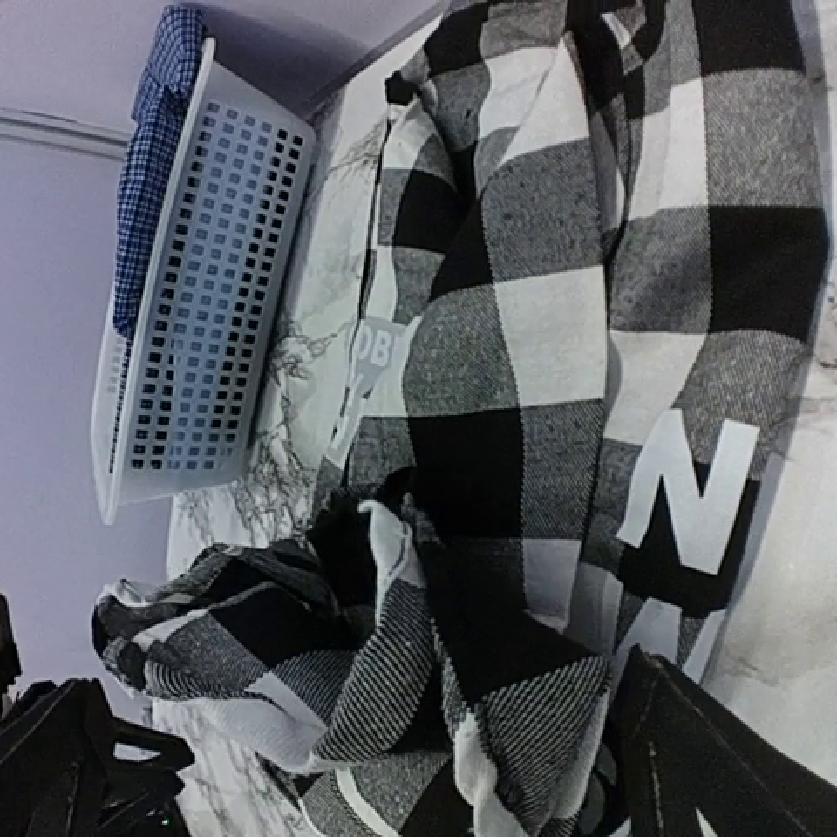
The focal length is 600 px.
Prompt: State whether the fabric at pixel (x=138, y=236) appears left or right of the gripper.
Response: Left, judging by the image.

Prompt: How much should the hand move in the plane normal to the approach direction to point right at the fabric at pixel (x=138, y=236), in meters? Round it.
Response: Shift 0.12 m left and 0.04 m up.

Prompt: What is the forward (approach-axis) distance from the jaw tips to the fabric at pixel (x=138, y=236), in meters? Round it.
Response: That'd be 0.29 m.

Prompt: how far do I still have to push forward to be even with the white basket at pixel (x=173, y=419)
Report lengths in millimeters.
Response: 292 mm from the fingertips.

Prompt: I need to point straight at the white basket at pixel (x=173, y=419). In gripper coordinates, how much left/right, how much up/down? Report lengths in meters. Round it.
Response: Shift 0.12 m left and 0.09 m down.

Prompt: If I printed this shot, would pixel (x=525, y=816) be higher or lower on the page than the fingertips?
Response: Pixel (x=525, y=816) is lower in the shot.

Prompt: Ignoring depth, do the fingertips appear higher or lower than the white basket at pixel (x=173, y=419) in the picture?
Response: The fingertips are lower in the picture.

